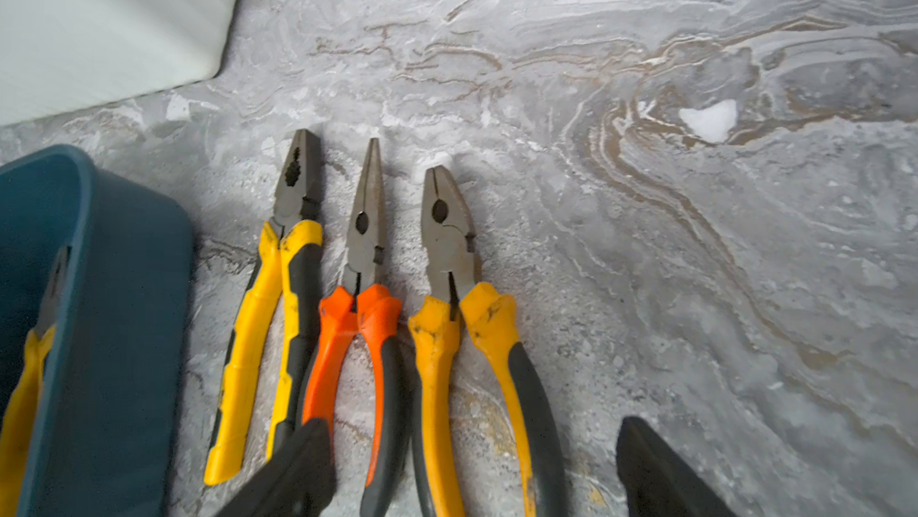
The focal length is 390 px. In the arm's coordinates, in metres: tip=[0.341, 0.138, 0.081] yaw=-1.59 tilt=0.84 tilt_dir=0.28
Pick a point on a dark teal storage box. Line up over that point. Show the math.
Dark teal storage box: at (45, 202)
Spot straight below the gripper: (524, 416)
Gap right in the picture ≈ -0.311 m
Gap up in the picture ≈ 0.109 m
Picture right, in the arm's axes = (cos(yaw), sin(yaw)) = (cos(-1.59), sin(-1.59)) = (-0.019, -1.000)
Picture up, in the arm's axes = (-sin(yaw), cos(yaw)) = (1.000, -0.019)
Move = gap right × picture right + gap up × picture up = -0.311 × (-0.019, -1.000) + 0.109 × (1.000, -0.019) = (0.115, 0.309) m
Target = tip + move = (0.341, 0.138) + (0.115, 0.309) = (0.456, 0.447) m
Length of the move = √(0.115² + 0.309²) = 0.330 m
Lined up before moving (within 0.02 m)? 0.330 ≥ 0.02, so no
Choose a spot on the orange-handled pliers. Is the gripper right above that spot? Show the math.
Orange-handled pliers: at (362, 309)
Spot straight below the gripper: (524, 416)
Gap right in the picture ≈ -0.074 m
Gap up in the picture ≈ 0.040 m
Picture right, in the arm's axes = (cos(yaw), sin(yaw)) = (cos(-1.59), sin(-1.59)) = (-0.019, -1.000)
Picture up, in the arm's axes = (-sin(yaw), cos(yaw)) = (1.000, -0.019)
Move = gap right × picture right + gap up × picture up = -0.074 × (-0.019, -1.000) + 0.040 × (1.000, -0.019) = (0.041, 0.073) m
Target = tip + move = (0.341, 0.138) + (0.041, 0.073) = (0.382, 0.211) m
Length of the move = √(0.041² + 0.073²) = 0.084 m
Lined up (within 0.02 m)? 0.084 ≥ 0.02, so no
